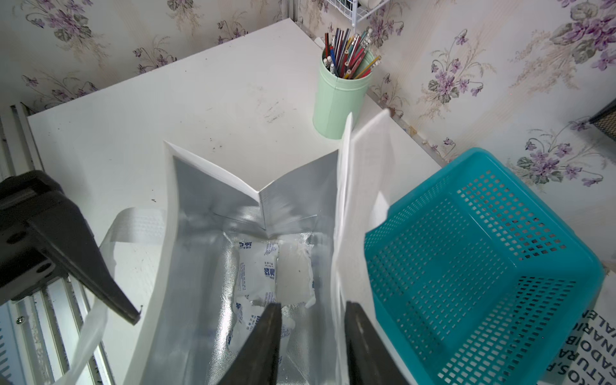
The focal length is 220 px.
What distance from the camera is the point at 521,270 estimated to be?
41.9 centimetres

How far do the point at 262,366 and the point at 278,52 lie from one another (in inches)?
27.69

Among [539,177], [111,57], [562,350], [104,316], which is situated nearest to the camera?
[104,316]

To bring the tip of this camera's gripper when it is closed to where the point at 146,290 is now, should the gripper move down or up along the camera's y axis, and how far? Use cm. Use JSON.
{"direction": "down", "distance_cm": 10.5}

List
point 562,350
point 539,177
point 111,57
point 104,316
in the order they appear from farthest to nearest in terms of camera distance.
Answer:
point 111,57 → point 539,177 → point 562,350 → point 104,316

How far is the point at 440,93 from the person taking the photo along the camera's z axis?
0.484 meters

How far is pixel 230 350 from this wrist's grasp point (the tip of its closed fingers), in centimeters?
32.3

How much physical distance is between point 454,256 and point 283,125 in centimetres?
45.2

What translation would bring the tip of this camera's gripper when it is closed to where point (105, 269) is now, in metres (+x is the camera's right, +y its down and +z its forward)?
(-0.129, -0.005, 0.039)

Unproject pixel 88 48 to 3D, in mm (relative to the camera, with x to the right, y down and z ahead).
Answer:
(-509, -304, 494)

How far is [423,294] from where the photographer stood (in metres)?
0.395

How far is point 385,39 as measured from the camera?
0.526m

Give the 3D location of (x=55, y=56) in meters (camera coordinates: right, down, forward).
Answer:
(-0.557, -0.274, 0.470)

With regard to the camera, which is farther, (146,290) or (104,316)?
(146,290)

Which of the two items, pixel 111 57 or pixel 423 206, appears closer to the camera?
pixel 423 206

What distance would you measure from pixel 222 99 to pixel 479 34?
21.54 inches

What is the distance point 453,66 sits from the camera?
441 mm

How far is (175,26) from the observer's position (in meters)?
0.564

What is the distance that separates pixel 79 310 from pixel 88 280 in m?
0.353

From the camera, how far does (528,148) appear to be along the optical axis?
1.343 ft

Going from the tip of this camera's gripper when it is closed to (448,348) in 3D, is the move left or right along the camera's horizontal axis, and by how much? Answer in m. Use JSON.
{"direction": "right", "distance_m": 0.231}

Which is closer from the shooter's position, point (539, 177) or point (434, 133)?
point (539, 177)

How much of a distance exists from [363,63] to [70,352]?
2.187 ft

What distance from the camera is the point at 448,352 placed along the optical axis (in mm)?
357

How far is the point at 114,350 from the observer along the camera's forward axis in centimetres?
32.9

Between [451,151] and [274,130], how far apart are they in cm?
43.0

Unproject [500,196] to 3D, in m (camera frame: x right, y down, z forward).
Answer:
(0.364, 0.010, 0.413)
